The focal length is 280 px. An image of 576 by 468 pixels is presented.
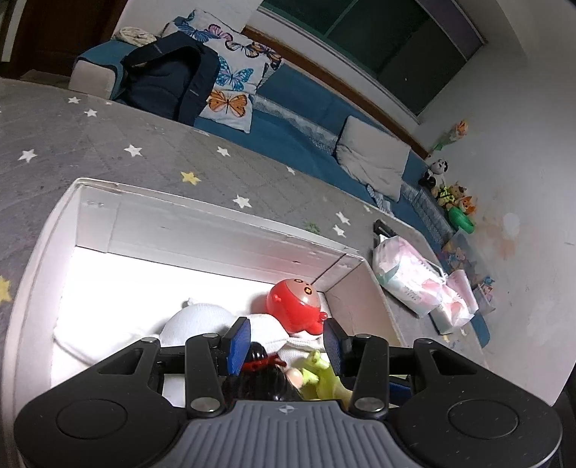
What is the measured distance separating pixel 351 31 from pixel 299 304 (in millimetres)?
2737

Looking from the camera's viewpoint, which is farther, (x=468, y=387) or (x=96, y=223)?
(x=96, y=223)

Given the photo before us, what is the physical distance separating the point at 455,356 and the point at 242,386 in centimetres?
12.2

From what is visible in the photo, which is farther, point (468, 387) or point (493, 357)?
point (493, 357)

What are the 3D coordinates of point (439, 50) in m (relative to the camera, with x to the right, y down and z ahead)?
(1.587, -1.989, 2.181)

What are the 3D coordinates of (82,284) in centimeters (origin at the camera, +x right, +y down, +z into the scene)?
(-15.7, 3.5, 16.9)

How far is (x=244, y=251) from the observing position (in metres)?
0.243

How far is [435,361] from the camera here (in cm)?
8.1

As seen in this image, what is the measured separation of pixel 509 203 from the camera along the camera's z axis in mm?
1722

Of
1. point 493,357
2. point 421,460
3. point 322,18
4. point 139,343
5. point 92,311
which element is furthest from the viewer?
point 322,18

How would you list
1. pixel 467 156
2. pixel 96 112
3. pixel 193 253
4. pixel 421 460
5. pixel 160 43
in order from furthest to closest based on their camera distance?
pixel 467 156 > pixel 160 43 > pixel 96 112 > pixel 193 253 > pixel 421 460

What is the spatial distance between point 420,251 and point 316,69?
5.933 feet

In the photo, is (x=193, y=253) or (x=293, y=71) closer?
(x=193, y=253)

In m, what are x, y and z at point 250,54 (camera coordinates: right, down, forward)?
(-0.199, -0.968, 1.273)

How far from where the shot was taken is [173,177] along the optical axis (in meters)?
0.317

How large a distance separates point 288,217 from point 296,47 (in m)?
2.098

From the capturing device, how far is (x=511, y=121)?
175.9 cm

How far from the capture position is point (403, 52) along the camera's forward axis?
2.224 meters

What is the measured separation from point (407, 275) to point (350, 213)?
18.6 centimetres

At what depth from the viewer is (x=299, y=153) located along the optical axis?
5.165 feet

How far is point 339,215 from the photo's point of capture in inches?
19.74

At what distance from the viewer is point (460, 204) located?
2.075 m

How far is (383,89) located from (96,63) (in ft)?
7.933
